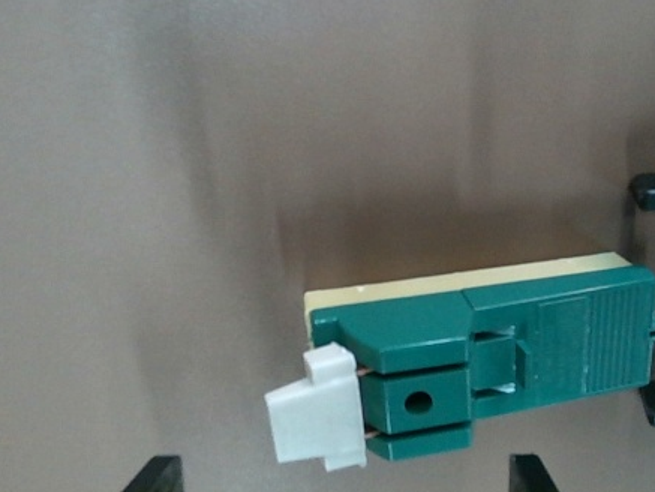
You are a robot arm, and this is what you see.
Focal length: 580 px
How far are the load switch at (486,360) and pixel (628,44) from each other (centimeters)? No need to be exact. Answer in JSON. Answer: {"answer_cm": 12}
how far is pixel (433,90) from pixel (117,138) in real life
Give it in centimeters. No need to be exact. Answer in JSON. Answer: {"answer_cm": 10}
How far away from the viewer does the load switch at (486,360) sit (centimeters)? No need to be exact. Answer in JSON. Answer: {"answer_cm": 19}
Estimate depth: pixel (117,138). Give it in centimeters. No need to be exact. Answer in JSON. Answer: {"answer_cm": 19}
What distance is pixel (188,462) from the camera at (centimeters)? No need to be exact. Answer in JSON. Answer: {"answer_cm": 23}
